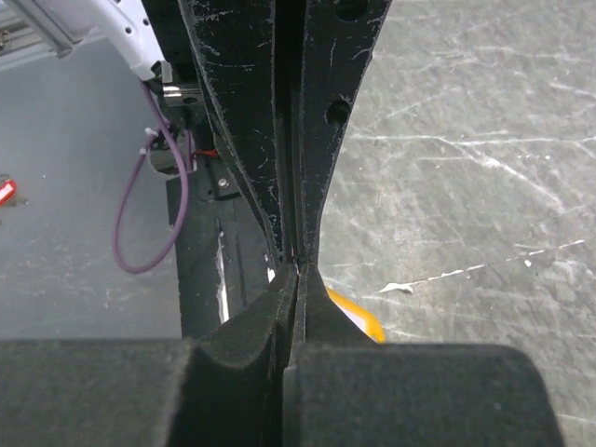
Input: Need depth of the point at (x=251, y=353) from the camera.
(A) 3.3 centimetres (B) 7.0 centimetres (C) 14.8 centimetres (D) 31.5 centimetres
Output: B
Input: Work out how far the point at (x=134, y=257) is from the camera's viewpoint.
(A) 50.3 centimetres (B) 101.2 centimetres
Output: A
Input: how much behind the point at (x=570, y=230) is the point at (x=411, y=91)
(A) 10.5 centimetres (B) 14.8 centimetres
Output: A
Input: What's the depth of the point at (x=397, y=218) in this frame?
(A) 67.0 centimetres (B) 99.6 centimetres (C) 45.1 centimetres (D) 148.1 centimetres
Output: C
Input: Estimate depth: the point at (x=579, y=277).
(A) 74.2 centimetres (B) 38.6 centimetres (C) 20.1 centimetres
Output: B
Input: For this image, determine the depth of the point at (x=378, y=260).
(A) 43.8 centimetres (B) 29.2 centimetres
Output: A
